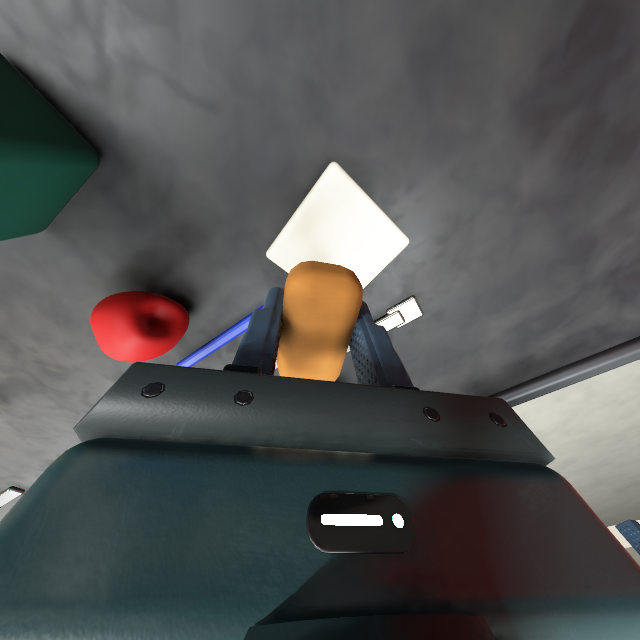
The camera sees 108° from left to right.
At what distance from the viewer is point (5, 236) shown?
5.85 inches

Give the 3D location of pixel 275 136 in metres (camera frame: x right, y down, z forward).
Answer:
(-0.029, -0.121, 0.154)

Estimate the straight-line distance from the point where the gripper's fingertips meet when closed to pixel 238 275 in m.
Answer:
0.091

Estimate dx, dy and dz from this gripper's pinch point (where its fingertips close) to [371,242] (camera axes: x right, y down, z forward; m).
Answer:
(0.043, -0.053, 0.032)

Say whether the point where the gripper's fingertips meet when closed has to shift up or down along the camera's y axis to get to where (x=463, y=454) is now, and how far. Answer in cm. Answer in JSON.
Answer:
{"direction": "down", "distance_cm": 4.1}

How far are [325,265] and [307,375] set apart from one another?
0.064 meters

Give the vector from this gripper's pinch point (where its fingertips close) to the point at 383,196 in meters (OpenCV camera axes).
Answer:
(0.050, -0.084, 0.022)

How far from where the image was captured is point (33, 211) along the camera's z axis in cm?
14.7

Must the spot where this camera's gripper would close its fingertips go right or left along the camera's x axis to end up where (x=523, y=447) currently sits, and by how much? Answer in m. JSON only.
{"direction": "right", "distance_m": 0.055}

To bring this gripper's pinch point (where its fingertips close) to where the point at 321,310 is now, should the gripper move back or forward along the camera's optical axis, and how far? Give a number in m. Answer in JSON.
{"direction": "back", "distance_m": 0.039}

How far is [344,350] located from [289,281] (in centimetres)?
5.0

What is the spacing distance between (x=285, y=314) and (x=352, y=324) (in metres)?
0.036

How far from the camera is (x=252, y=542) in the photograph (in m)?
0.035

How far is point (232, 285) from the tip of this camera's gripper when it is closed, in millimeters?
96

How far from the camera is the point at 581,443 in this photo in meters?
2.167

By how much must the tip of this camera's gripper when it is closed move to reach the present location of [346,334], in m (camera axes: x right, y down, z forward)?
(0.016, 0.016, -0.028)

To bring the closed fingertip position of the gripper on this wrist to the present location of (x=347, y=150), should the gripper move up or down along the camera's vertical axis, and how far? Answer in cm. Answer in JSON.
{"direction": "up", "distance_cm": 10.7}

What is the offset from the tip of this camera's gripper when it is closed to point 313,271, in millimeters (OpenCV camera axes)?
(-1, -15, -40)

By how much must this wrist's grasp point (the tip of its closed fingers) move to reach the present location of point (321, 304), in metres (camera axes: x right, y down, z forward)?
(0.003, 0.001, -0.041)

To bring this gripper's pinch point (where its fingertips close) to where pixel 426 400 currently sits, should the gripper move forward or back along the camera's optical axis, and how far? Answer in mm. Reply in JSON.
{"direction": "back", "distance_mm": 85}
